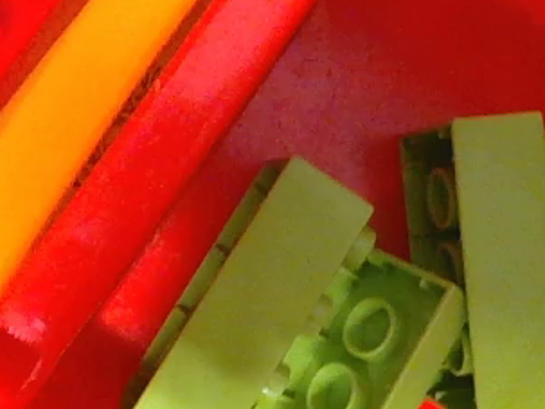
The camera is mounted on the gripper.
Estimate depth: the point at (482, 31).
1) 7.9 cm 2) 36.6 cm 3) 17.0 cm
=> 3) 17.0 cm
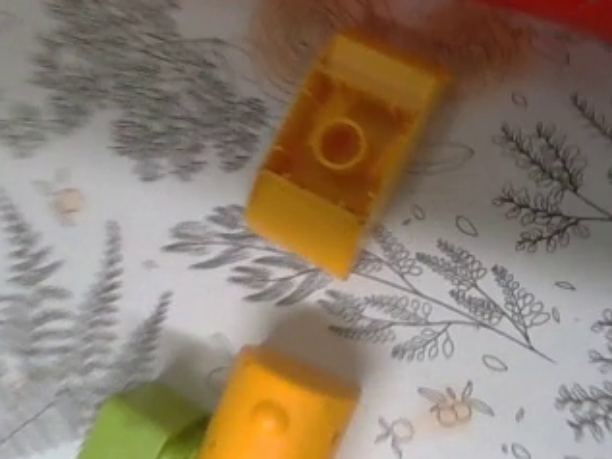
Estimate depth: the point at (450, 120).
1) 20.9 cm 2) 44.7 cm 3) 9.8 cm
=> 1) 20.9 cm
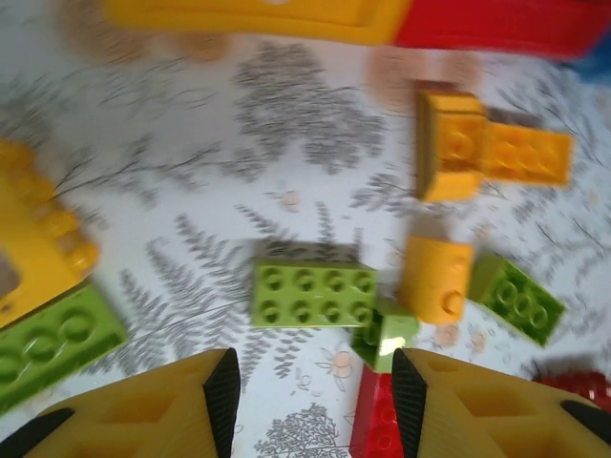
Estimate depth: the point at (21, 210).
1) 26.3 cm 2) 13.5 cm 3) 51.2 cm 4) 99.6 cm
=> 2) 13.5 cm
